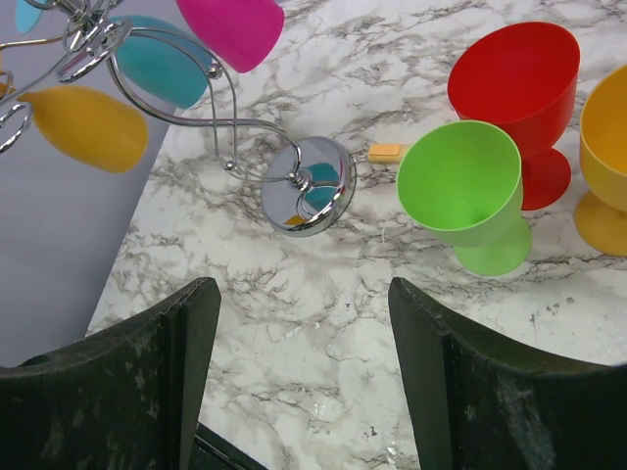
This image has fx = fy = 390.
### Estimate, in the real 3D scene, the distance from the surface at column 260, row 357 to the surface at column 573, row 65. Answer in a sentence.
The distance from the surface at column 260, row 357 to the surface at column 573, row 65 is 44.2 centimetres.

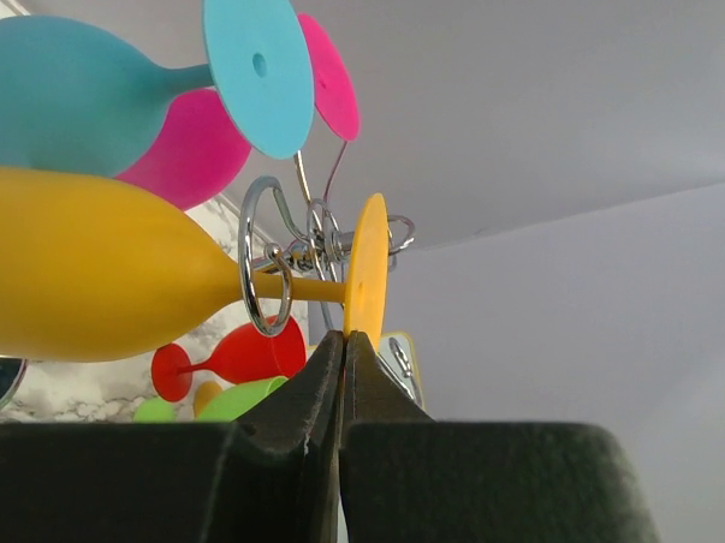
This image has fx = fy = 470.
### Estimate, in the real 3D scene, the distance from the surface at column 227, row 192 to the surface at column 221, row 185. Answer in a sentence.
The distance from the surface at column 227, row 192 to the surface at column 221, row 185 is 51.0 centimetres.

